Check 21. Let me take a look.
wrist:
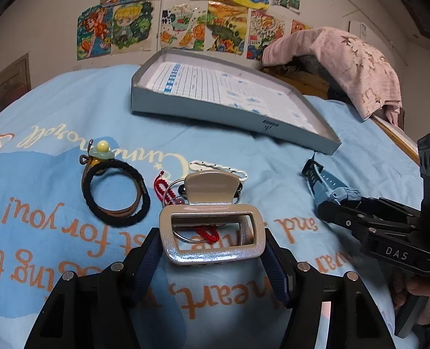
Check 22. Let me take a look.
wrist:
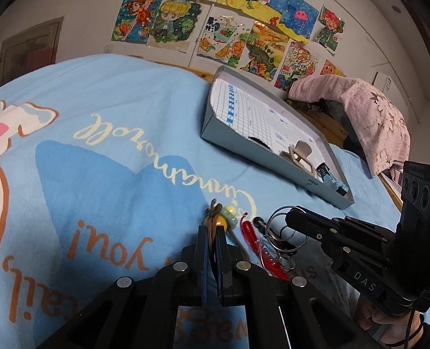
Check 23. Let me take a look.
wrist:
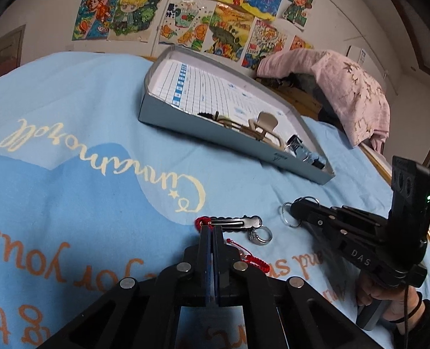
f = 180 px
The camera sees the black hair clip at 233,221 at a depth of 14.6 centimeters.
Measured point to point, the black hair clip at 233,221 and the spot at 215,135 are 9.9 centimeters apart.
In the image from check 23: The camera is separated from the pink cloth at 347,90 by 48.4 centimeters.
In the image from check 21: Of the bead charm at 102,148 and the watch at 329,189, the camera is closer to the bead charm.
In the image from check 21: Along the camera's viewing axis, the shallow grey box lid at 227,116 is 21.4 centimeters out.
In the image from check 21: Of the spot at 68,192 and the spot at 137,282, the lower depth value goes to the spot at 137,282.
